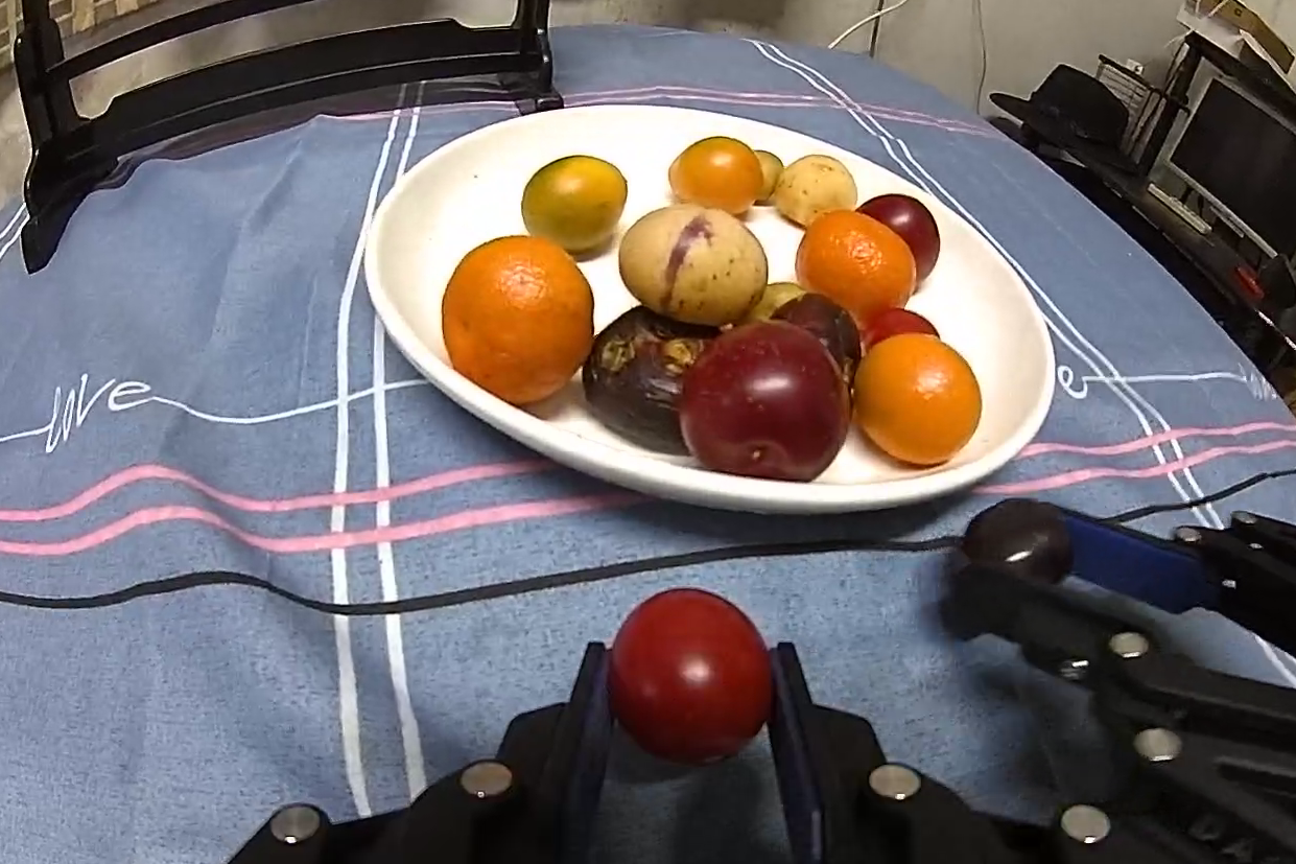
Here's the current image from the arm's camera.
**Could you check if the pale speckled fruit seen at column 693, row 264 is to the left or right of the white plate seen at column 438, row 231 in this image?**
Right.

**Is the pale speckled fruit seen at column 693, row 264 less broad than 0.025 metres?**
No.

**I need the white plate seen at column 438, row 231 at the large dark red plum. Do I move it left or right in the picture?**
Right.

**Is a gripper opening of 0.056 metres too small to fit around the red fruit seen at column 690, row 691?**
No.

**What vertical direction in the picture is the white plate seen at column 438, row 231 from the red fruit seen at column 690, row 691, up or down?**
Up.

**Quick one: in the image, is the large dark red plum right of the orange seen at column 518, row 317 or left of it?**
Right.

